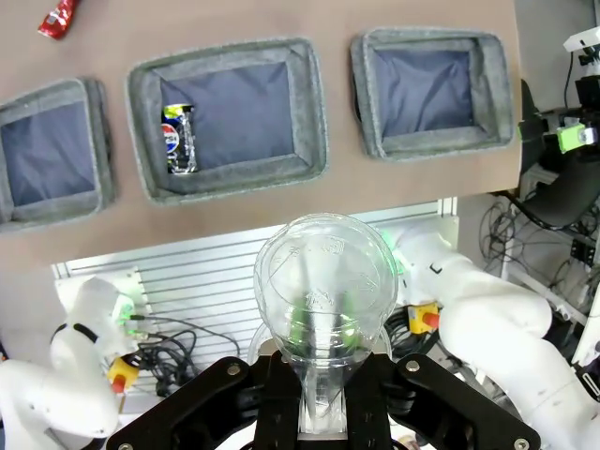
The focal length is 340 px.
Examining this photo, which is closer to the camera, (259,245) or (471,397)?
(471,397)

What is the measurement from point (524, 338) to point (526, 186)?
5.478 ft

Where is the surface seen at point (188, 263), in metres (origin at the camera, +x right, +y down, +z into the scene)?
(-0.265, 0.078, 0.760)

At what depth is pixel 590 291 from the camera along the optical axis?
229.9 centimetres

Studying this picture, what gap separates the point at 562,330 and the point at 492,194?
1.076 metres

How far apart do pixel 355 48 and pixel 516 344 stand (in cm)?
53.7

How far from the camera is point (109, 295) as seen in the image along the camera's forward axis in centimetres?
69.5

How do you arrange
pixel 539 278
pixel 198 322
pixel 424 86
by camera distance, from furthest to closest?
pixel 539 278 → pixel 198 322 → pixel 424 86

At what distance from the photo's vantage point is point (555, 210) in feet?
3.270

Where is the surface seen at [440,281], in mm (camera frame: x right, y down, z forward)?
(288, 107, 668)

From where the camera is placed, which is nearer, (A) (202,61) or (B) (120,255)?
(A) (202,61)

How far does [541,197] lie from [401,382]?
1.324m

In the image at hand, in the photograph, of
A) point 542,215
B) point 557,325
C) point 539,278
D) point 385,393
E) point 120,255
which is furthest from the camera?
point 539,278

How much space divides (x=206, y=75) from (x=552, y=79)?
86.69 inches

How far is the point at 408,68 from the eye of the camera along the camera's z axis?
0.546 m

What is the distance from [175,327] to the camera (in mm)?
801

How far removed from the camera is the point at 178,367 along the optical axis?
83.2cm

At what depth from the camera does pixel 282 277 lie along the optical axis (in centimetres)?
11.6

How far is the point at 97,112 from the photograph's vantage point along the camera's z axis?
1.448ft

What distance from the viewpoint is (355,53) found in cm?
49.8

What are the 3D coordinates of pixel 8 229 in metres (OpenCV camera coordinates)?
(-0.522, -0.002, 0.440)

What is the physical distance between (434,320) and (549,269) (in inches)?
77.17

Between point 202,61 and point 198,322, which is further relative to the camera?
point 198,322
